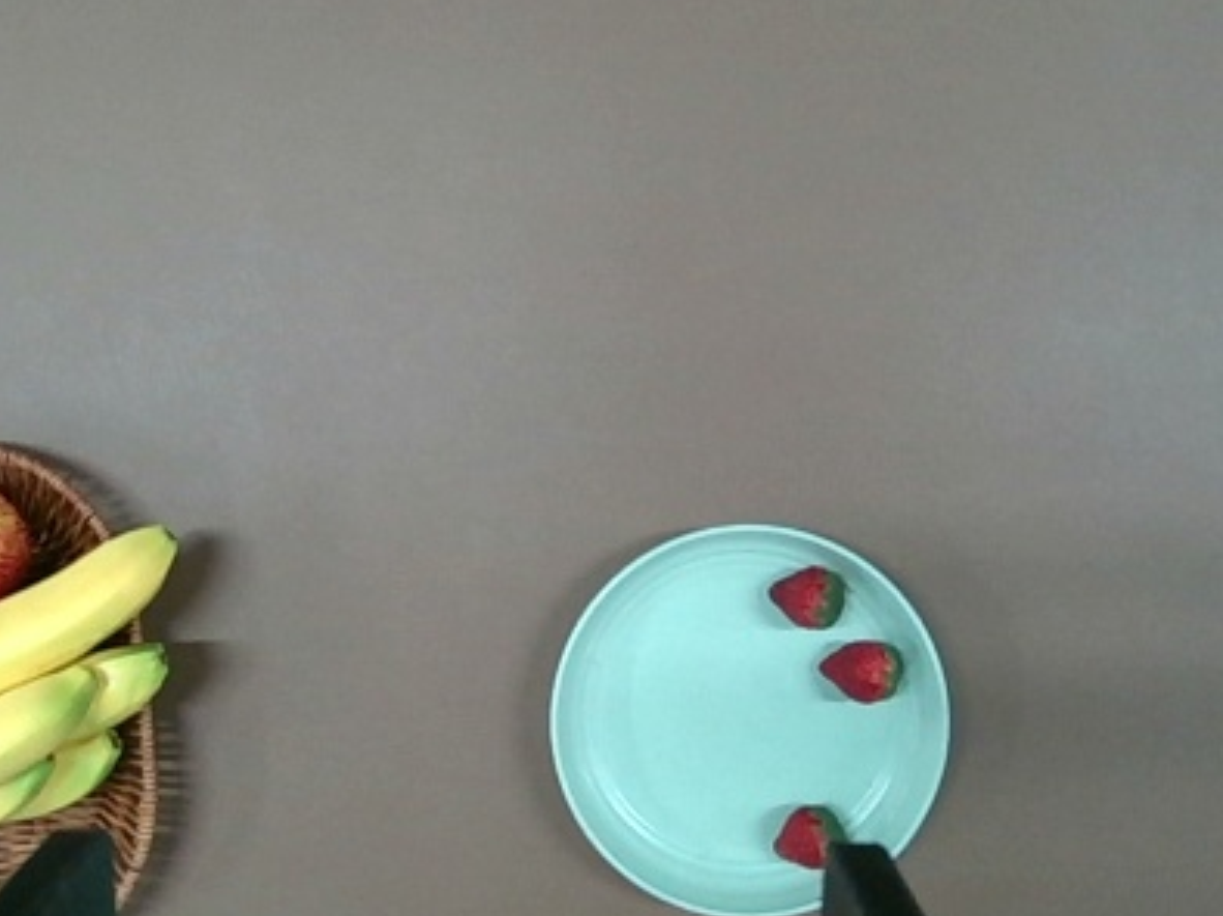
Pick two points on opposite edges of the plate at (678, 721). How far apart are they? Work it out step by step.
Physical size ≈ 20.2 cm
Edge pixels: (582, 831), (914, 606)
Size in pixels = √((914 − 582)² + (831 − 606)²) = 401 px
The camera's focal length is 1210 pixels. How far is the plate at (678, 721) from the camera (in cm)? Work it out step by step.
Distance = focal length × physical size / size in pixels = 1210 × 20.2 / 401 = 61.0 cm
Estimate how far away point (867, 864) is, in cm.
13.9
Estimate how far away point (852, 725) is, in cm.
61.7
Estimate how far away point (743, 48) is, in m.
0.624
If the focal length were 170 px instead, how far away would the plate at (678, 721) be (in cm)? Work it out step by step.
Distance = focal length × physical size / size in pixels = 170 × 20.2 / 401 = 8.6 cm
